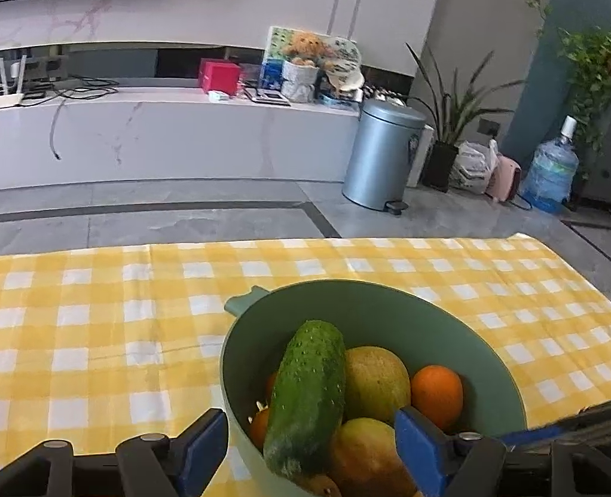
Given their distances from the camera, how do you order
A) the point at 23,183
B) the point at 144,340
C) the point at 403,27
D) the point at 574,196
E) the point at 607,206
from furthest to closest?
the point at 607,206 → the point at 574,196 → the point at 403,27 → the point at 23,183 → the point at 144,340

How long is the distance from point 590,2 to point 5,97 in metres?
3.103

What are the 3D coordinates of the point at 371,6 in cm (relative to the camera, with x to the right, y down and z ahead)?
(28.6, -109.5, 178.2)

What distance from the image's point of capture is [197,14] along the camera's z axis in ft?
5.101

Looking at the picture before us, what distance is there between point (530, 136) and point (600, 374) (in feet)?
8.048

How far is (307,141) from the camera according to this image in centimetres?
175.2

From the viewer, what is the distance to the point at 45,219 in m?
1.254

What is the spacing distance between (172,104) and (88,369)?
135.4 centimetres

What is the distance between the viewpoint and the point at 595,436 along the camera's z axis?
12.4cm

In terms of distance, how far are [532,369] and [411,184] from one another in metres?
1.717

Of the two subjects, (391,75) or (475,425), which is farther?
(391,75)

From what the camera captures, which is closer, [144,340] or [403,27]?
[144,340]

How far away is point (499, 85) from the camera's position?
2.205 metres

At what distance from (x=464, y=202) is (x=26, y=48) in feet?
6.725

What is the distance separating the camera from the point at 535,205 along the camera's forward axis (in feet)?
7.838

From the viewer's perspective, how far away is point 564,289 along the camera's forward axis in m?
0.601

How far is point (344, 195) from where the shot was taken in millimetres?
1802

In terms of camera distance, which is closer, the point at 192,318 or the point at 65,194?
the point at 192,318

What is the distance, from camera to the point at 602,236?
2.360 meters

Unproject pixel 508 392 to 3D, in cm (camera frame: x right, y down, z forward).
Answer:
(14.0, 9.5, 27.2)

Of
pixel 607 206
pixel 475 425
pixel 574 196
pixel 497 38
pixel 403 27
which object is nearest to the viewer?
pixel 475 425

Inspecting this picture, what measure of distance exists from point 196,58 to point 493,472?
1.892 meters

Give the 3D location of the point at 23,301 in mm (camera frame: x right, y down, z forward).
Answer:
(-265, 40, 357)
